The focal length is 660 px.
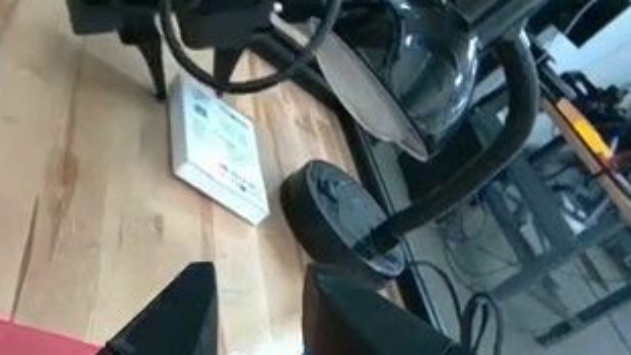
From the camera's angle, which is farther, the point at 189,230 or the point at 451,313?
the point at 451,313

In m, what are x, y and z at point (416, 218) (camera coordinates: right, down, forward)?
(0.084, 0.035, 0.586)

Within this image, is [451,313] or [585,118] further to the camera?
[585,118]

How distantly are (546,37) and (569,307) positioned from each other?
1.493 metres

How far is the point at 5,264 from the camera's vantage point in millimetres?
298

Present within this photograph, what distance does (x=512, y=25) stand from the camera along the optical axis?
0.472 m

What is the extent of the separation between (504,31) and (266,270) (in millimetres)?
230

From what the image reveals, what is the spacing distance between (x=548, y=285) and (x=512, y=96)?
10.512ft

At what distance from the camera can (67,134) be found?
398 mm

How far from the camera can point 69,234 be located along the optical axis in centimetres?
34.5

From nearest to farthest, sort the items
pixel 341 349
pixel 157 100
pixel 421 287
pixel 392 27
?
pixel 341 349 < pixel 392 27 < pixel 157 100 < pixel 421 287

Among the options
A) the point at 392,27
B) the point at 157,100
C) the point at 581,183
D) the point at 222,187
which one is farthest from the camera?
the point at 581,183

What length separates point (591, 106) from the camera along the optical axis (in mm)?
3821

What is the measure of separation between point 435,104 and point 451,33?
0.153ft

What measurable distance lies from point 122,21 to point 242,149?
0.462 ft

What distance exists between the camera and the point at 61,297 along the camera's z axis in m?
0.313

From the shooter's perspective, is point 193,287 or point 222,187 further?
point 222,187

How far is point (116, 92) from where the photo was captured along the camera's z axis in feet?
1.558

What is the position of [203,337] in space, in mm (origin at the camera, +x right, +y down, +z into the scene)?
(-13, 19, 77)

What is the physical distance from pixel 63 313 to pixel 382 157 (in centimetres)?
53.3

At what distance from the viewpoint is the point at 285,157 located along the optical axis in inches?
24.68

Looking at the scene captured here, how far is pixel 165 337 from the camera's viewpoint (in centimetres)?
7.6

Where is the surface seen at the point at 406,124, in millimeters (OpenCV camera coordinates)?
(58, -34, 449)
